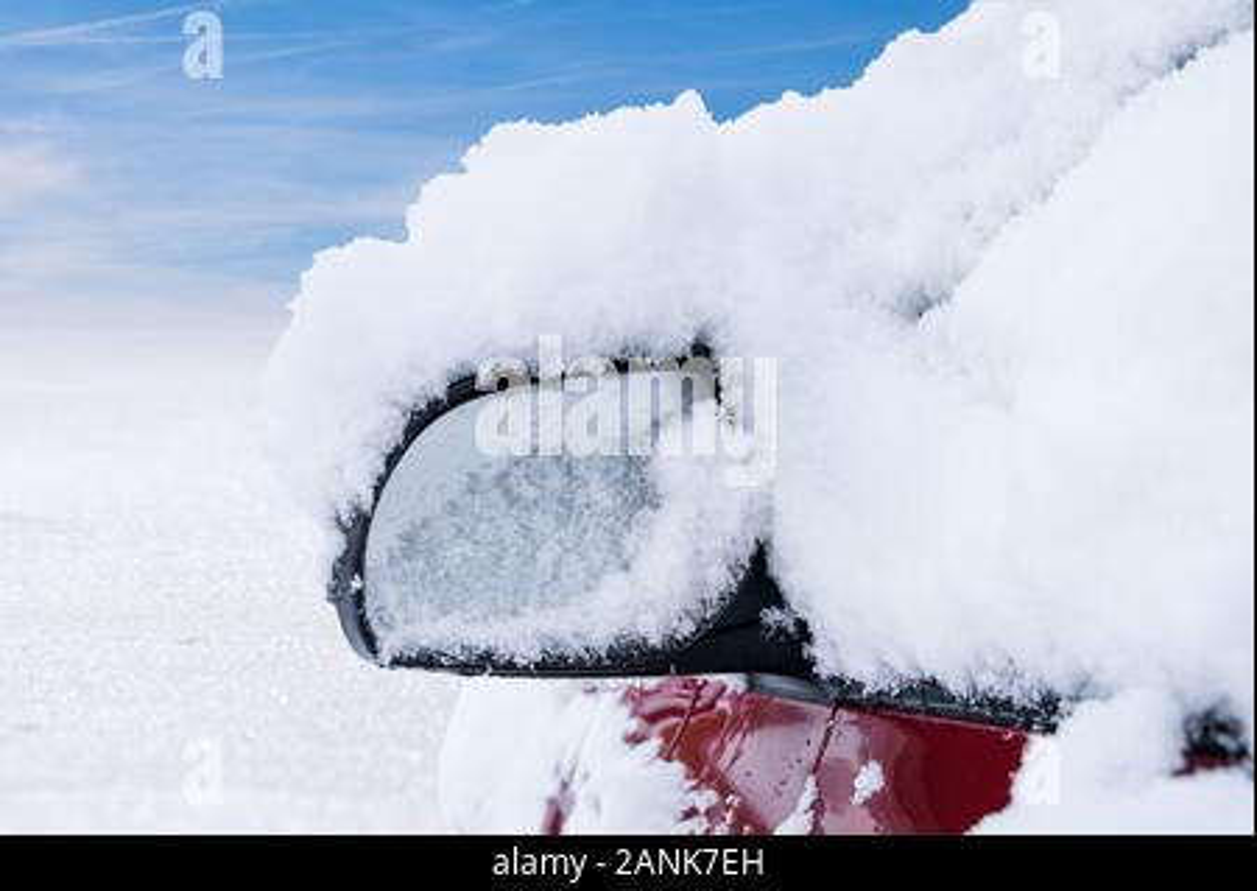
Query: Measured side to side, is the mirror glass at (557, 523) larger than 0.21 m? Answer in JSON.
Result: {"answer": false}
